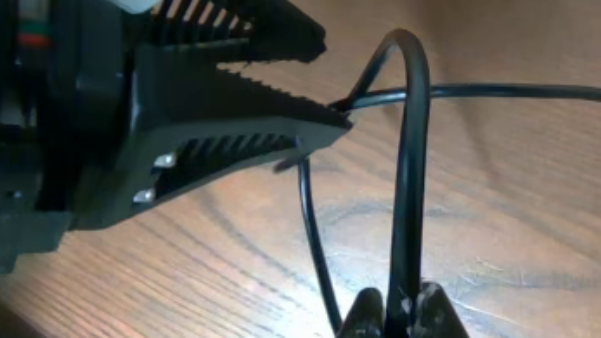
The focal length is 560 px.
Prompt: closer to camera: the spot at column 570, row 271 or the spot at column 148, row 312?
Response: the spot at column 570, row 271

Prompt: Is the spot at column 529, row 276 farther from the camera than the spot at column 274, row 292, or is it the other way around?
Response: the spot at column 274, row 292

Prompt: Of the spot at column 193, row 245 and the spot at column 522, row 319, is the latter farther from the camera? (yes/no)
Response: no

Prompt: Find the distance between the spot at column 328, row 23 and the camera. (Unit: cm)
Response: 37.6 centimetres

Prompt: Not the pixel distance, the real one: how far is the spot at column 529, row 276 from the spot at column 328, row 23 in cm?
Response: 20.6 centimetres

